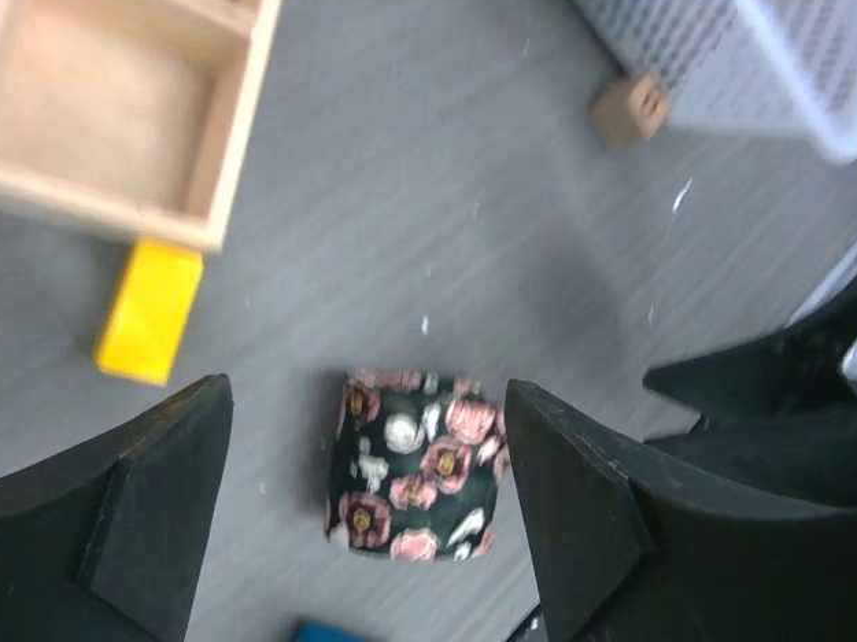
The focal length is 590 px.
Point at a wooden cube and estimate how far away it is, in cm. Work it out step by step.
Position in the image: (631, 106)
Edges: (598, 127), (665, 93)
Span in the image = √((665 − 598)² + (127 − 93)²) = 75 px
Real span ≈ 4.4 cm
Depth = focal length × real span ÷ span in the image = 590 × 4.4 ÷ 75 = 34.6 cm
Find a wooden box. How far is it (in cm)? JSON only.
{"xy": [50, 100], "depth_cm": 22.4}
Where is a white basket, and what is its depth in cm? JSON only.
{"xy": [776, 62], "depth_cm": 28.5}
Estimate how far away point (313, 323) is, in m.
0.28
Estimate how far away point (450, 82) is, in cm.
31.8
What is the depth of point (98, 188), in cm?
23.2
